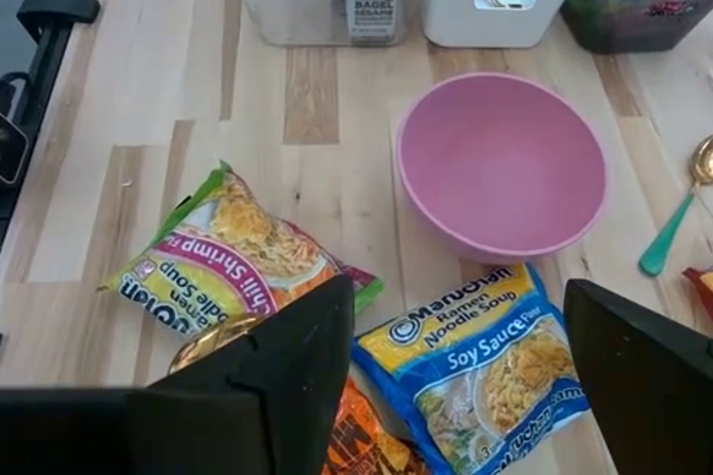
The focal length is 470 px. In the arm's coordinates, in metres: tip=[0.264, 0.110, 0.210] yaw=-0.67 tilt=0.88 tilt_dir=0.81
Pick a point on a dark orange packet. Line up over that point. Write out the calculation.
Dark orange packet: at (368, 452)
Going straight down, the gripper lands at: (397, 412)
Gap right in the image ≈ -0.017 m
Gap up in the image ≈ -0.022 m
Image right, in the arm's axes = (cos(yaw), sin(yaw)) = (cos(-0.67), sin(-0.67)) = (0.784, -0.621)
Image up, in the arm's axes = (-sin(yaw), cos(yaw)) = (0.621, 0.784)
Move = gap right × image right + gap up × image up = -0.017 × (0.784, -0.621) + (-0.022) × (0.621, 0.784) = (-0.027, -0.007) m
New position = tip + move = (0.264, 0.110) + (-0.027, -0.007) = (0.237, 0.103) m
Distance to move = √((-0.027)² + (-0.007)²) = 0.028 m
Lined up to begin with (within 0.02 m)? 0.028 ≥ 0.02, so no
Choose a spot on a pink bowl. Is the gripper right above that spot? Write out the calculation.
Pink bowl: at (499, 149)
Going straight down, the gripper lands at: (397, 412)
Gap right in the image ≈ 0.078 m
Gap up in the image ≈ 0.202 m
Image right, in the arm's axes = (cos(yaw), sin(yaw)) = (cos(-0.67), sin(-0.67)) = (0.784, -0.621)
Image up, in the arm's axes = (-sin(yaw), cos(yaw)) = (0.621, 0.784)
Move = gap right × image right + gap up × image up = 0.078 × (0.784, -0.621) + 0.202 × (0.621, 0.784) = (0.187, 0.110) m
New position = tip + move = (0.264, 0.110) + (0.187, 0.110) = (0.451, 0.220) m
Distance to move = √(0.187² + 0.110²) = 0.217 m
Lined up (within 0.02 m)? 0.217 ≥ 0.02, so no
